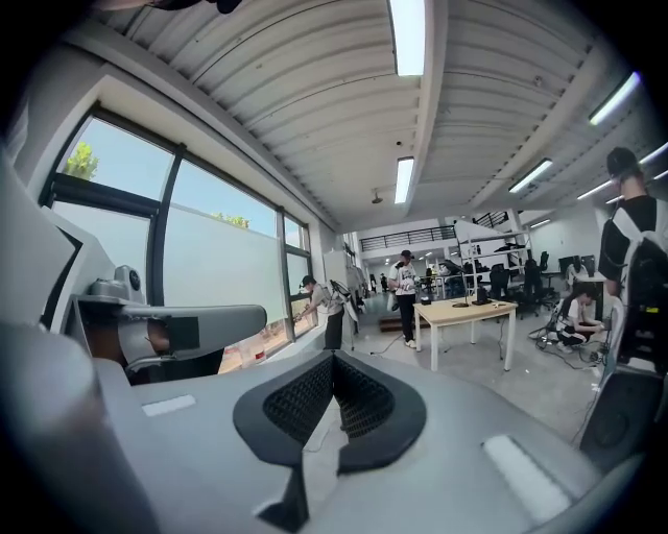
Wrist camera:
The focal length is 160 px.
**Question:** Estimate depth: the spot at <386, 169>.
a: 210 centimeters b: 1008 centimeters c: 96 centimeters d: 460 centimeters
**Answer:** a

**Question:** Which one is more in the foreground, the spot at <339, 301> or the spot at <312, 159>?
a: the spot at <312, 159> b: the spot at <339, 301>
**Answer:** a

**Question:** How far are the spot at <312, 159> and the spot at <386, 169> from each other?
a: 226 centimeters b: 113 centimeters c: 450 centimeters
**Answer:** b

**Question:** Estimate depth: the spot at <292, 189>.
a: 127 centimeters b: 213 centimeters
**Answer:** b

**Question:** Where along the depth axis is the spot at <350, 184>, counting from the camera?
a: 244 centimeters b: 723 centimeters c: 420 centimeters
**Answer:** a

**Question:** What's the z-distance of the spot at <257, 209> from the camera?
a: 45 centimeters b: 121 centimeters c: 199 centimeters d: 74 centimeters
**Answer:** c

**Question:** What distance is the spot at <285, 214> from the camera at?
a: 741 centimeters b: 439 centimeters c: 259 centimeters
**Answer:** c

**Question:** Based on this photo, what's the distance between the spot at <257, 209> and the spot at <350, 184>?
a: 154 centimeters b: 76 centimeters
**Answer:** a

